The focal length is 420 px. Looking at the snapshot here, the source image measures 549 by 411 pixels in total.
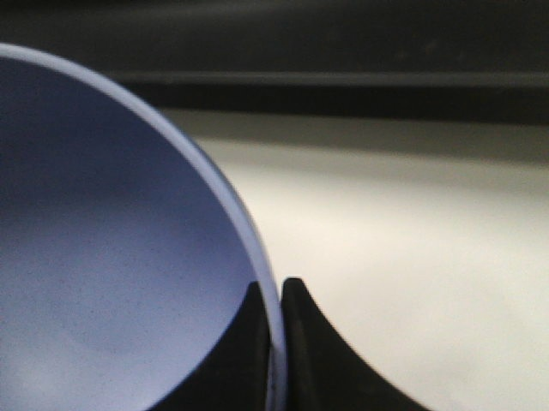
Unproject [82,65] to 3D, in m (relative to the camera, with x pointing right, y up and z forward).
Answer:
(-0.165, 0.111, 0.358)

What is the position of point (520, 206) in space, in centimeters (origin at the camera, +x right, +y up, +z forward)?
(17.2, -0.7, 30.1)

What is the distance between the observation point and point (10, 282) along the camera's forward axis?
147 mm

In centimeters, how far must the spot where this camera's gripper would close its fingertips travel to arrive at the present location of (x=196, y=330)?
4.1

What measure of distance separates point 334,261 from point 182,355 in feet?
0.73

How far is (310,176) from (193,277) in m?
0.22

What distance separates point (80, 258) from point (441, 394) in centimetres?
29.8

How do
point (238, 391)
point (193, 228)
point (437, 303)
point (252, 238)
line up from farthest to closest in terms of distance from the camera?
1. point (437, 303)
2. point (193, 228)
3. point (252, 238)
4. point (238, 391)

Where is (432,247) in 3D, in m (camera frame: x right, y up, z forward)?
(0.119, -0.040, 0.325)

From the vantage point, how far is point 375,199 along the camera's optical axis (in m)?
0.34

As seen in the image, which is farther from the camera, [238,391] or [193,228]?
[193,228]

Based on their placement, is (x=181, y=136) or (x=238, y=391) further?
(x=181, y=136)

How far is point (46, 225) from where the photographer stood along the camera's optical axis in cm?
14.7

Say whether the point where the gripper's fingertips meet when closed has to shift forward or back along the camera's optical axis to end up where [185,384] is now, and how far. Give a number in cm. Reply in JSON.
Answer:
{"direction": "back", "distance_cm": 4.9}

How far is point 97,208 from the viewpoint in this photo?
14.5 cm

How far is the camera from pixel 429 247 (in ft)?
1.07

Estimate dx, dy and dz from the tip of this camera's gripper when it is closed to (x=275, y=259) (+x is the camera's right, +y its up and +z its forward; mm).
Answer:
(-3, -24, 255)

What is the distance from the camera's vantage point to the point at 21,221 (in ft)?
0.48

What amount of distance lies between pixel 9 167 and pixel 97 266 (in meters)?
0.04

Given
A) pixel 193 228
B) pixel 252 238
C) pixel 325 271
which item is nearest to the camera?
pixel 252 238

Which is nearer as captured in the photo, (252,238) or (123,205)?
(252,238)

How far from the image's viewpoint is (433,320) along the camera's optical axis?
0.33 m

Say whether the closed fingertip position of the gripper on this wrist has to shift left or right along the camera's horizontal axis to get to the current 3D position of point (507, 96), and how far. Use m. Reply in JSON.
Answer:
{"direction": "right", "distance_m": 0.129}

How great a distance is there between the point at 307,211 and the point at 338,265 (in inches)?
2.03

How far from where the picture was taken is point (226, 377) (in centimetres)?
7.0

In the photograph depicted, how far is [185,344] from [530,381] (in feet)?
0.94

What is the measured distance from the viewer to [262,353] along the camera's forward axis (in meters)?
0.08
